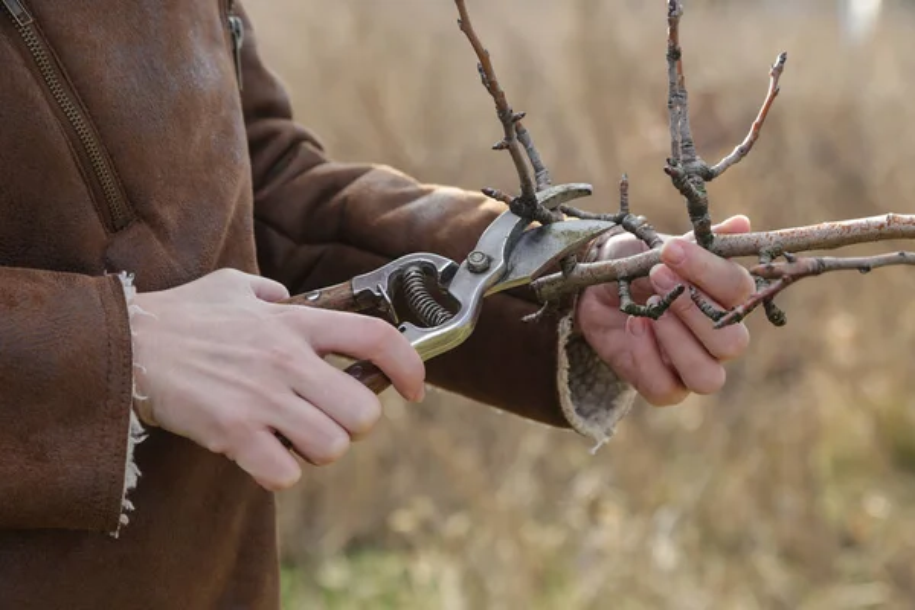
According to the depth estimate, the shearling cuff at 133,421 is sixty-six centimetres from the camera.
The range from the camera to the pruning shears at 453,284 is seventy-three centimetres.
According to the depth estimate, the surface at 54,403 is sixty-five centimetres from the camera.
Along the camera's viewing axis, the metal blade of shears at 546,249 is seventy-three centimetres out.
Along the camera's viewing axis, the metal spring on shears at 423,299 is seventy-two centimetres out.
